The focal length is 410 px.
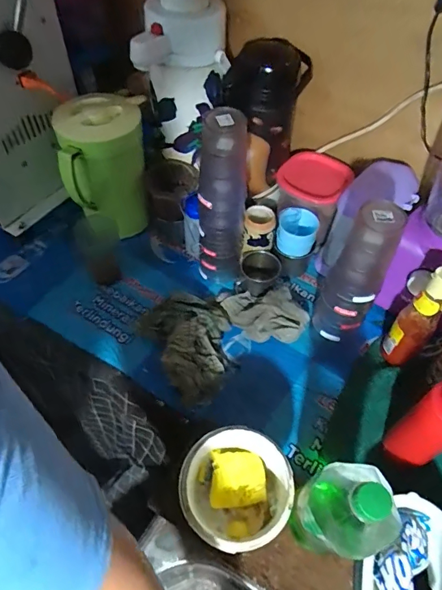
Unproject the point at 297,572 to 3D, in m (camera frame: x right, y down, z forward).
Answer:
(0.099, 0.359, 0.531)

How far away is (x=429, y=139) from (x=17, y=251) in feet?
2.704

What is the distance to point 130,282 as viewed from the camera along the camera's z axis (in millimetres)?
822

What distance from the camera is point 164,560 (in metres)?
0.574

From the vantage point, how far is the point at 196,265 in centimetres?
85.2

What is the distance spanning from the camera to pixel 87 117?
0.737m

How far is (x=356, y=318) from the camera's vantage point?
678mm

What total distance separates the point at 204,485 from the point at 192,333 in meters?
0.244

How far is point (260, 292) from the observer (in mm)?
790

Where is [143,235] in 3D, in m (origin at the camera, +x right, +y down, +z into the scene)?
(-0.171, -0.132, 0.906)

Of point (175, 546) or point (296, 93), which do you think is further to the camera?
point (296, 93)

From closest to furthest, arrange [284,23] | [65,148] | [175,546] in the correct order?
1. [175,546]
2. [65,148]
3. [284,23]

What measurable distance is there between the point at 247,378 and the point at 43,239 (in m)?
0.521

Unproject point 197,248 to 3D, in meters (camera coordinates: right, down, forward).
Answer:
(-0.044, -0.086, 0.763)

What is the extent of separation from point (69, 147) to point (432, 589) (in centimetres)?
81.9

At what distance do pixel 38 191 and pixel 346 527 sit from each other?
80.0cm

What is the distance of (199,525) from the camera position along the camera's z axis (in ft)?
1.532

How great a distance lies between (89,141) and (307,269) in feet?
1.613

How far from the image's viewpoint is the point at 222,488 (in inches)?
20.92

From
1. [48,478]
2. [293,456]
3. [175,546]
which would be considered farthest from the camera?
[293,456]

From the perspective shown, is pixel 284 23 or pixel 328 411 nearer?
pixel 328 411

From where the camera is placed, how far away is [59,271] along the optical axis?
2.798ft
